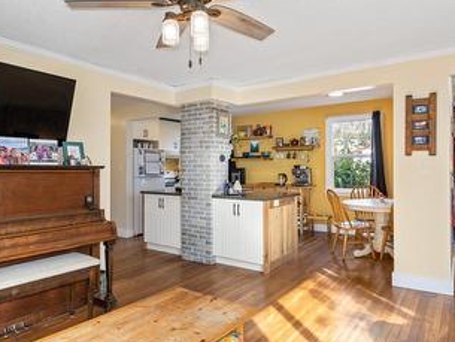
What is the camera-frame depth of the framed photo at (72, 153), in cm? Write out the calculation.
Edges: (73, 141), (73, 165)
True size across the view ≈ 22.8 cm
Size in the image = 165 - 141 = 24 px
Focal length ≈ 320 px
Depth = focal length · true size / size in the image = 320 · 22.8 / 24 = 304.0 cm
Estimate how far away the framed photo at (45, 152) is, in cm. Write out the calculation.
Edges: (29, 152), (61, 152)
True size across the view ≈ 28.9 cm
Size in the image = 61 - 29 = 32 px
Depth = focal length · true size / size in the image = 320 · 28.9 / 32 = 289.0 cm
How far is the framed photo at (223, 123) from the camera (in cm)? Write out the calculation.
Edges: (223, 110), (224, 135)
True size across the view ≈ 33.9 cm
Size in the image = √((224 - 223)² + (135 - 110)²) = 25 px
Depth = focal length · true size / size in the image = 320 · 33.9 / 25 = 433.9 cm
